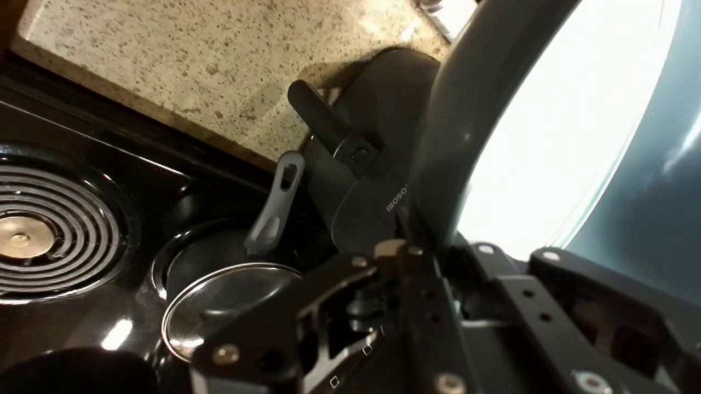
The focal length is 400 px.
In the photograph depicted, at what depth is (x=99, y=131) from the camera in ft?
1.36

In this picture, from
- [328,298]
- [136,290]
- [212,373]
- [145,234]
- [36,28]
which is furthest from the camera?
[136,290]

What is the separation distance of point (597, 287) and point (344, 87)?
0.48 m

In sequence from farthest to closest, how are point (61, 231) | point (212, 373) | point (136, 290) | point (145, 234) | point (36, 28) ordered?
point (136, 290), point (145, 234), point (61, 231), point (36, 28), point (212, 373)

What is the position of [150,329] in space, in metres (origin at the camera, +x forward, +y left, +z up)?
(0.630, 0.318, -0.206)

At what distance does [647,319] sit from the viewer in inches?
3.88

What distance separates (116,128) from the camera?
42.6 cm

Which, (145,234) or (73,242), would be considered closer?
(73,242)

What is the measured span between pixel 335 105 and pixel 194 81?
17.5 cm

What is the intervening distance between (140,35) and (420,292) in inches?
17.87

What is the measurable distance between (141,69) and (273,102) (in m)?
0.15

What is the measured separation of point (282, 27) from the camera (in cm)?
47.6

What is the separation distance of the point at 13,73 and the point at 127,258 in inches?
9.53

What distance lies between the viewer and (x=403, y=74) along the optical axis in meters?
0.48

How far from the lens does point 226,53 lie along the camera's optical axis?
1.543 feet

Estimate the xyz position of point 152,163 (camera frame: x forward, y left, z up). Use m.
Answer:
(0.455, 0.227, 0.039)

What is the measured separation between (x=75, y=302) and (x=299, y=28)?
466 millimetres

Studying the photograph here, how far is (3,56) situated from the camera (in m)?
0.40

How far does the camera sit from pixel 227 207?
53.5 centimetres

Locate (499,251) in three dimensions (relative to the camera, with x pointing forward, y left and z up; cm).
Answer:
(12.9, -4.7, -1.7)

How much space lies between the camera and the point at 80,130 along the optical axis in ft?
1.34

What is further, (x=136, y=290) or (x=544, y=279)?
(x=136, y=290)

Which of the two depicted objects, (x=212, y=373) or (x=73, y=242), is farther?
(x=73, y=242)
